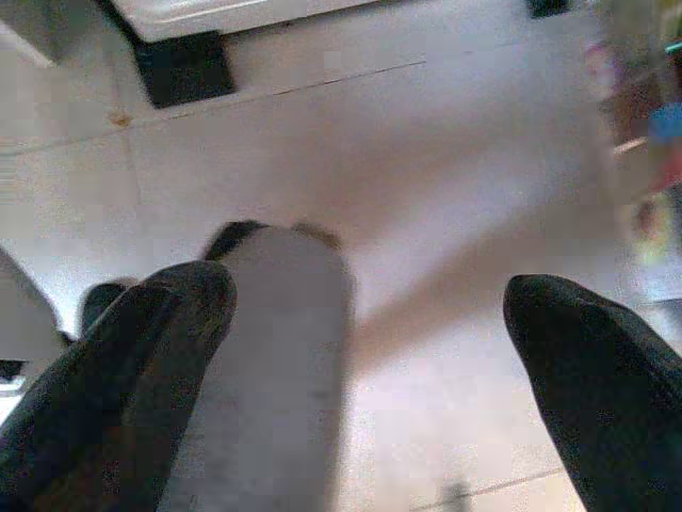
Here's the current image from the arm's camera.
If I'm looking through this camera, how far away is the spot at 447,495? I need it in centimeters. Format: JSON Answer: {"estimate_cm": 57.2}
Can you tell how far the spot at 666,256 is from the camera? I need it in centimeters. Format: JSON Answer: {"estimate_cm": 54.4}
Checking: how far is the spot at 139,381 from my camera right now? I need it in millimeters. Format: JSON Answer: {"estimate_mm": 61}
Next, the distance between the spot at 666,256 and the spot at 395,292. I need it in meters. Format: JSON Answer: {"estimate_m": 0.345}
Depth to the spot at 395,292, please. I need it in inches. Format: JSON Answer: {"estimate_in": 22.3}
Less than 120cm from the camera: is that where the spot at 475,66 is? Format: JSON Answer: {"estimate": true}
